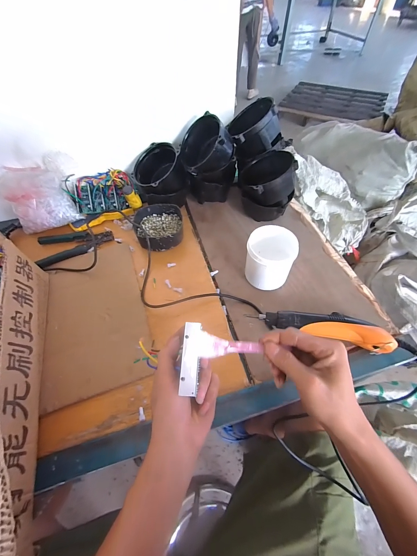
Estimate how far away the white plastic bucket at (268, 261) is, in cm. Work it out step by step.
Edge pixels: (271, 224), (271, 290)
True size across the view ≈ 13.5 cm
Size in the image = 290 - 224 = 66 px
Focal length ≈ 240 px
Distance from the camera = focal length · true size / size in the image = 240 · 13.5 / 66 = 49.1 cm
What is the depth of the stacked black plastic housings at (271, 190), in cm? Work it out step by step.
Edge pixels: (269, 151), (269, 221)
True size across the view ≈ 17.5 cm
Size in the image = 221 - 151 = 70 px
Distance from the camera = focal length · true size / size in the image = 240 · 17.5 / 70 = 60.0 cm
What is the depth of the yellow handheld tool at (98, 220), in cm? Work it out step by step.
Edge pixels: (72, 229), (133, 209)
True size across the view ≈ 17.2 cm
Size in the image = √((133 - 72)² + (229 - 209)²) = 64 px
Distance from the camera = focal length · true size / size in the image = 240 · 17.2 / 64 = 64.5 cm
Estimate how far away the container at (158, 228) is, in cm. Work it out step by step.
Edge pixels: (133, 227), (183, 227)
True size across the view ≈ 12.5 cm
Size in the image = 183 - 133 = 50 px
Distance from the camera = focal length · true size / size in the image = 240 · 12.5 / 50 = 60.0 cm
